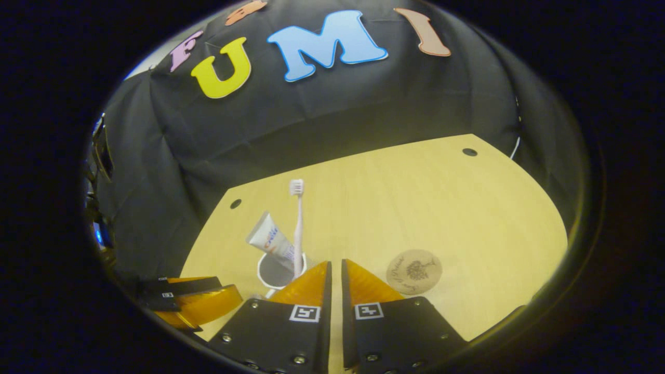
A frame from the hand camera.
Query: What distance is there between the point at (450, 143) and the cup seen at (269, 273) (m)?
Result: 0.676 meters.
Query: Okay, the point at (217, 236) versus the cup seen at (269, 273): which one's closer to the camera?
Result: The cup seen at (269, 273).
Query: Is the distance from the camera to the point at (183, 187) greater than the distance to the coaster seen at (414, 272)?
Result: Yes.
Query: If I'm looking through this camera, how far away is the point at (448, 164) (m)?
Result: 0.386 meters.
